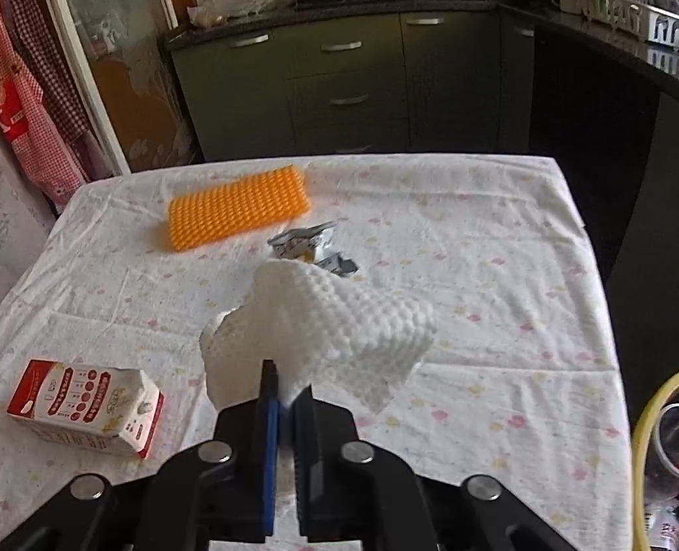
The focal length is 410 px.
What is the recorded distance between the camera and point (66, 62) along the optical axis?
2.582ft

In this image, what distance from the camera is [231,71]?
135.8 cm

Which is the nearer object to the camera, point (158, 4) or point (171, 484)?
point (171, 484)

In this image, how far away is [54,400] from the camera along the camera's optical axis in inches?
8.67

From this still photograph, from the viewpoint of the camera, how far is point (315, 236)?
328mm

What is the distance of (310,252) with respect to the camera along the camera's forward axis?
0.323 m

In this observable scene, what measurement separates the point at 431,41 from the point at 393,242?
4.236 feet

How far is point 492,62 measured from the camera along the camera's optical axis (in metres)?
1.335

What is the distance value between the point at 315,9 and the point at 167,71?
0.619 meters

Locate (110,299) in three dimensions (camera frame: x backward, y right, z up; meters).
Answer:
(-0.339, -0.216, -0.023)

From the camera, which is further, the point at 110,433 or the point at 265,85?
the point at 265,85

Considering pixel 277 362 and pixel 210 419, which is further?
pixel 210 419

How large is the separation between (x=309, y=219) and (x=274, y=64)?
122.0cm

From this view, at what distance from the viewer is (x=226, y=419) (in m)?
0.093

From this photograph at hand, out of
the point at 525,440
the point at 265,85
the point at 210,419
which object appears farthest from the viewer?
the point at 265,85

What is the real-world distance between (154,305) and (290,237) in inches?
5.29

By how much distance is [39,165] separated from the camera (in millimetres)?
883

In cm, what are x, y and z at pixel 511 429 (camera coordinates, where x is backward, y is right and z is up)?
(-22.0, 10.8, -9.2)

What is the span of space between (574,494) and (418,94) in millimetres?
1513

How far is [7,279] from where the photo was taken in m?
0.834

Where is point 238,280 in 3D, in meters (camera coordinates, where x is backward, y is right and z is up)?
(-0.340, -0.087, -0.004)

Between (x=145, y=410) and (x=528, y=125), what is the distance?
146.0 cm

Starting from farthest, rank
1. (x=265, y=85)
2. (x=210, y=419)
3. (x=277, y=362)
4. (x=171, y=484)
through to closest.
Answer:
(x=265, y=85)
(x=210, y=419)
(x=277, y=362)
(x=171, y=484)
